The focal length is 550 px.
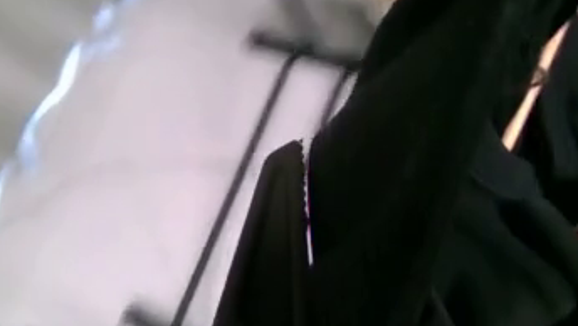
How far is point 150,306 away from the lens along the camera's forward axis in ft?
3.993

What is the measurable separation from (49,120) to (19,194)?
0.209 meters

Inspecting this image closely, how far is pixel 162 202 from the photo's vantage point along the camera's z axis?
129.7cm

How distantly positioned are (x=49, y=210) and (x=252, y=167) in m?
0.551

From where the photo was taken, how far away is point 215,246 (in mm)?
1221

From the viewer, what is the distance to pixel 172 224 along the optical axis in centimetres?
126.9

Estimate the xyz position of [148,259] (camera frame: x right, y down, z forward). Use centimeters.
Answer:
(-33.0, 22.6, 125.6)

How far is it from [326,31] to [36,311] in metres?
0.972

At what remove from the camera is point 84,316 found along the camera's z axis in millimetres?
1251

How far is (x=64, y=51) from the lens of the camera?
139.8 centimetres

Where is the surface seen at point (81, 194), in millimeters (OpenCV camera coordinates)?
(-529, 79, 1358)

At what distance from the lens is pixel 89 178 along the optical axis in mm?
1367

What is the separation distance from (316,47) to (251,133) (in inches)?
9.83

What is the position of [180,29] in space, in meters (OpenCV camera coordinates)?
(-0.290, -0.354, 1.444)

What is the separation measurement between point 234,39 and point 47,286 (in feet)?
2.526

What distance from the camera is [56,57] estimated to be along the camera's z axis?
54.40 inches

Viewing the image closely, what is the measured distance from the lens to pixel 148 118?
138.3 cm
